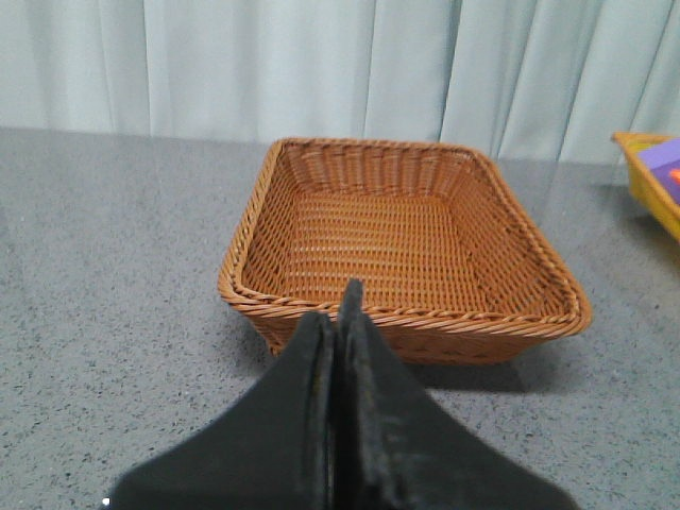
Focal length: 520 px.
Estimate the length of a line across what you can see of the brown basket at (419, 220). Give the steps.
Actual size ≈ 24.3 cm
Opposite edges: (230, 243), (560, 259)
Size in pixels = √((560 − 230)² + (259 − 243)²) = 330 px
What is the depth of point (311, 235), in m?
0.514
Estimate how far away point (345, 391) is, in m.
0.096
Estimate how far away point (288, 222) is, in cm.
51.8
